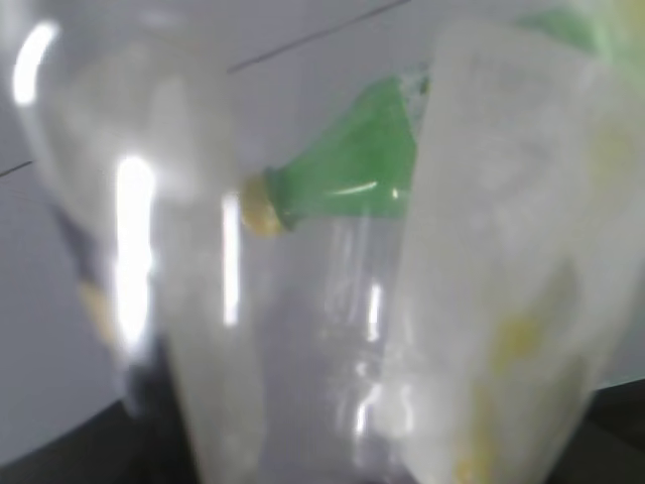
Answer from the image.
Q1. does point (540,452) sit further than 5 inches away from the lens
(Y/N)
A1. N

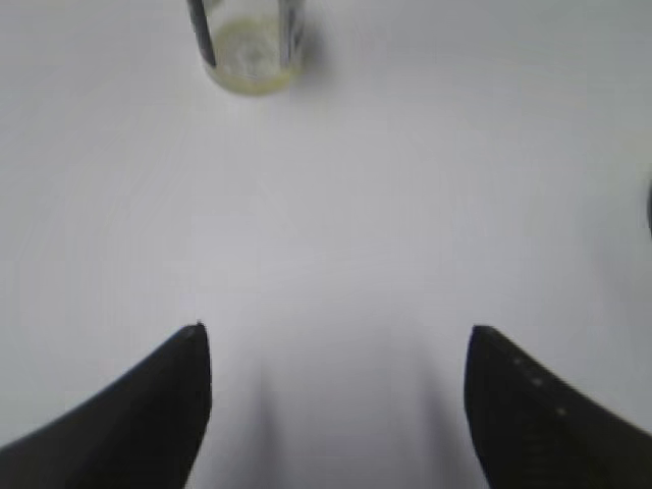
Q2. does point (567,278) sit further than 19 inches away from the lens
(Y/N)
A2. N

